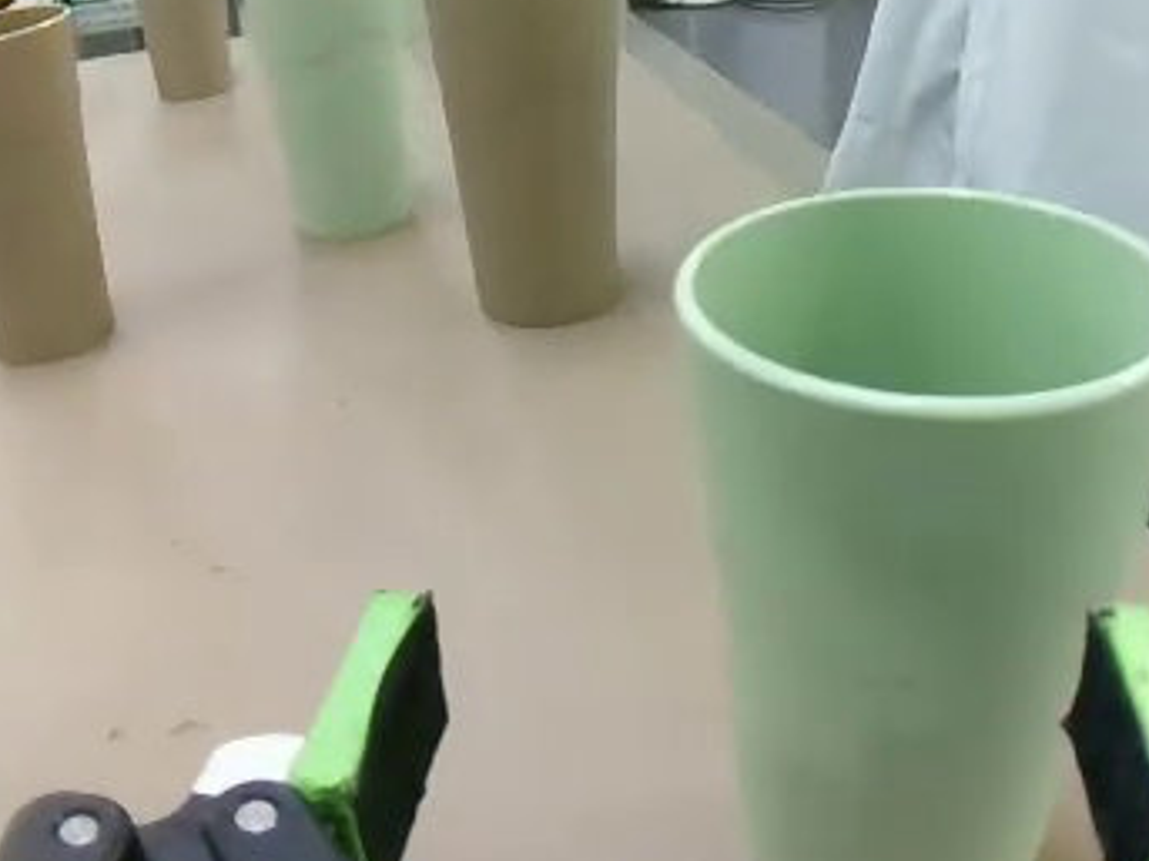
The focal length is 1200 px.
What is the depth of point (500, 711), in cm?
32.3
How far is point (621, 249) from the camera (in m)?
0.63
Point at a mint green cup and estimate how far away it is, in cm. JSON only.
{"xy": [875, 413], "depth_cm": 16.7}
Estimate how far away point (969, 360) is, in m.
0.25
